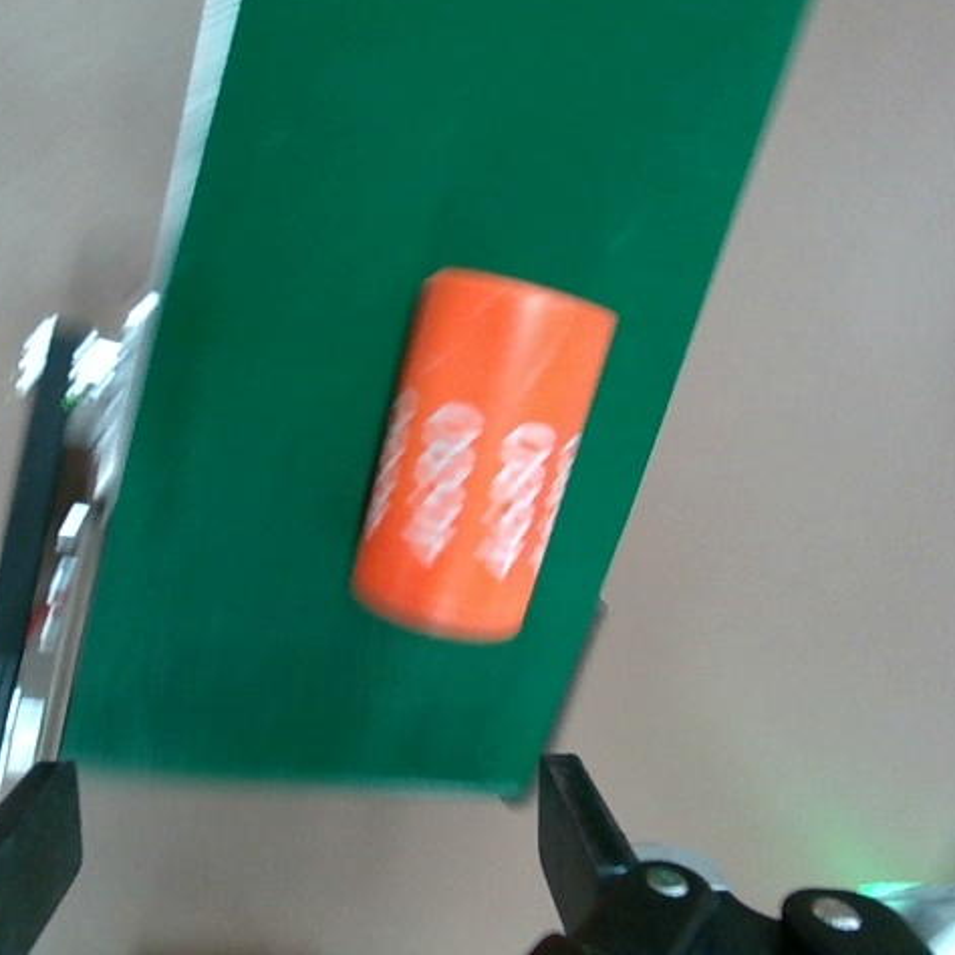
the orange cylinder width estimate (meters)	0.048
the orange cylinder size along longest axis (meters)	0.093
viewer distance to the orange cylinder (meters)	0.190
